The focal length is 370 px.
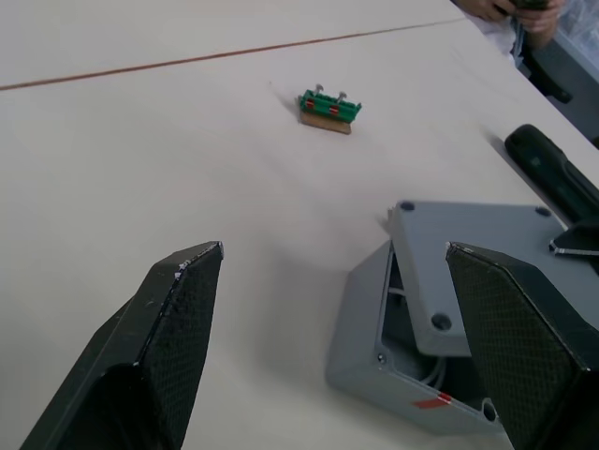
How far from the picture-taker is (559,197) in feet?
1.257

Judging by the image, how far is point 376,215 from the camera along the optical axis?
0.843 feet

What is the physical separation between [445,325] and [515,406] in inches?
2.65

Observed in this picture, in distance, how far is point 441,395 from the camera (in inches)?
5.80

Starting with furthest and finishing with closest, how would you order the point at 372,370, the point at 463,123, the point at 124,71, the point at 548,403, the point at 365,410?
1. the point at 463,123
2. the point at 124,71
3. the point at 365,410
4. the point at 372,370
5. the point at 548,403

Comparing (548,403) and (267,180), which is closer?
(548,403)

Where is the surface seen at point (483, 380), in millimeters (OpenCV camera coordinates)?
(41, 35, 82)

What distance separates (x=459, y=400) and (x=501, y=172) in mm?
286

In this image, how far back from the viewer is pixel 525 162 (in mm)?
390

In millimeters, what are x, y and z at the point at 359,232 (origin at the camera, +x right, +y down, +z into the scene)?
(38, 6, 241)

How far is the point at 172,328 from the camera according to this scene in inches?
2.60

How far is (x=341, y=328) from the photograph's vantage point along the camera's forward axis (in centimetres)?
18.9

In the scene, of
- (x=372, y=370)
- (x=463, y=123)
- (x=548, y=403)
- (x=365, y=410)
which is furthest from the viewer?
(x=463, y=123)

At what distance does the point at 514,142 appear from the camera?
40.0 cm

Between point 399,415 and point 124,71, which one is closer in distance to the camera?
point 399,415

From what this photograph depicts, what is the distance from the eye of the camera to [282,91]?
0.927 feet

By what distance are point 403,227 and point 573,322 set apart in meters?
0.108

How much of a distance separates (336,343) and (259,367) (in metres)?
0.042

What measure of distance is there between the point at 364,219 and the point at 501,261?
17.0 centimetres

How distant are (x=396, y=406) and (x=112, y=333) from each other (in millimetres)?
150

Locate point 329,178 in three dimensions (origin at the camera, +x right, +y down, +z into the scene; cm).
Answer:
(2.0, -3.1, 25.5)

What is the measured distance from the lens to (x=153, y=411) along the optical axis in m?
0.061
